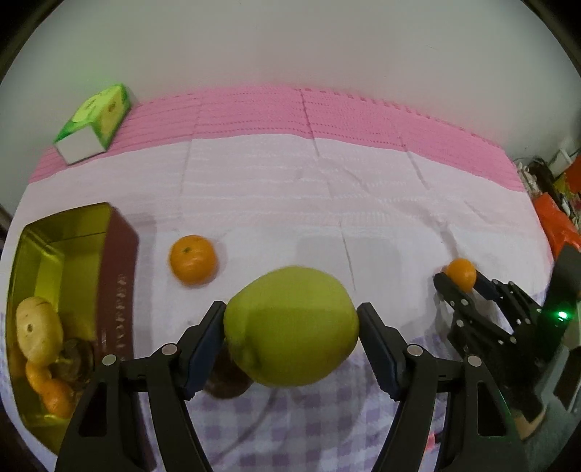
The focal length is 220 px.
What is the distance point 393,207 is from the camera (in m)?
0.224

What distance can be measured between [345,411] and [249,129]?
315 millimetres

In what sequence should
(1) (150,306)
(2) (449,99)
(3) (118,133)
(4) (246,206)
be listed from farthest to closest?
(2) (449,99), (3) (118,133), (4) (246,206), (1) (150,306)

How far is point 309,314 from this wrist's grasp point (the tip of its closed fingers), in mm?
49

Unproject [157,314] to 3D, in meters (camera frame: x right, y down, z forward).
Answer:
(-0.108, 0.056, 0.152)

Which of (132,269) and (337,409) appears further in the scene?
(132,269)

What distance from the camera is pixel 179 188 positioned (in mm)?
204

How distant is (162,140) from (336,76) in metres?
0.296

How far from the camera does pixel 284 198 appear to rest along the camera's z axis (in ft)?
0.695

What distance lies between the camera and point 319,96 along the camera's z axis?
306mm

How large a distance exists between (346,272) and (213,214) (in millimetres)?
130

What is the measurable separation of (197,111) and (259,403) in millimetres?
361

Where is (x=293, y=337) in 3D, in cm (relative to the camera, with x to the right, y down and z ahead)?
(0.1, 3.5, 8.0)

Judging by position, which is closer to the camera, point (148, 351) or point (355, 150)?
point (148, 351)

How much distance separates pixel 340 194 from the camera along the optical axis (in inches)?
8.73

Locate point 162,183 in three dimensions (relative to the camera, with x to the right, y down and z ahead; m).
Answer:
(-0.139, -0.066, 0.205)

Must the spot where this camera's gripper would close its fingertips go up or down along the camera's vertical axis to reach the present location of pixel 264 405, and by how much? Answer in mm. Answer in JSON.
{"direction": "down", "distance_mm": 83}

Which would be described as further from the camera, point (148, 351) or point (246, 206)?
point (246, 206)

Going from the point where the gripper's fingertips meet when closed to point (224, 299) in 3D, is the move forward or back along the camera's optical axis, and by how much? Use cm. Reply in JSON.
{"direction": "forward", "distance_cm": 3.5}

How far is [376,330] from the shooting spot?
8.1 centimetres

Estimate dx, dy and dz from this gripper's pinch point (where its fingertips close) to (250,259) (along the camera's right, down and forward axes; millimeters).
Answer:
(-34, -24, 51)

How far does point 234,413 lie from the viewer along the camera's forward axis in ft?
0.419

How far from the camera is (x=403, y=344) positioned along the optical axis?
0.235 ft

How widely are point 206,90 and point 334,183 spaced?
279 millimetres

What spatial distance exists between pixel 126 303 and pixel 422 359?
0.196 m

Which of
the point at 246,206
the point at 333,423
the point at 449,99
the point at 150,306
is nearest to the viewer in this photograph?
the point at 333,423

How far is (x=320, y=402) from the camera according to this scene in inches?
5.44
